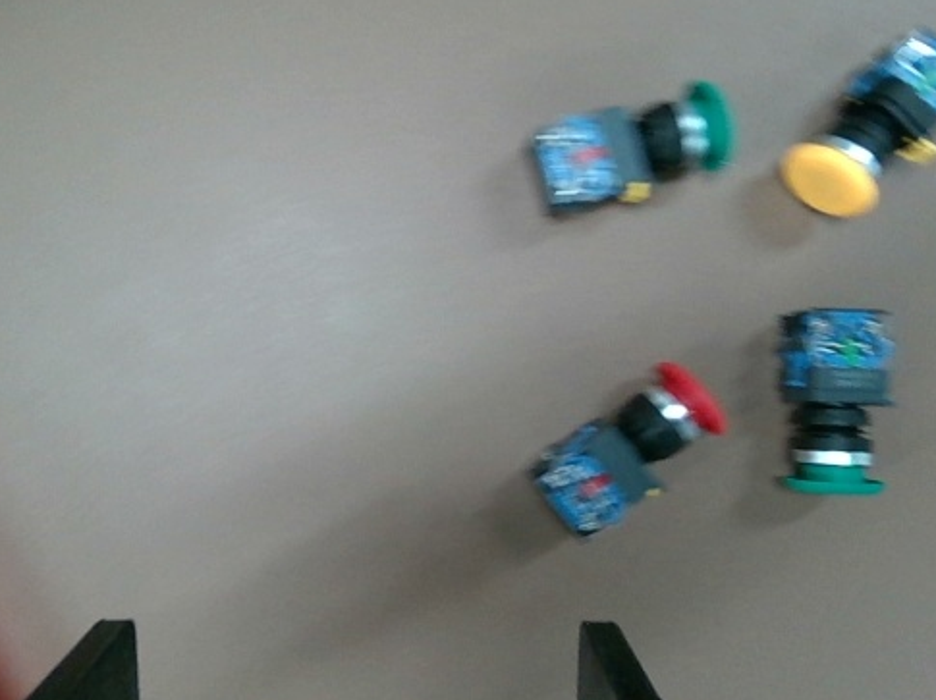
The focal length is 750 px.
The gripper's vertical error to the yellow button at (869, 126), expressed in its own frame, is 144 millimetres up.
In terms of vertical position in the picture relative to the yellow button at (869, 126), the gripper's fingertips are further down.
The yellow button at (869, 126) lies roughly 294 millimetres from the fingertips.
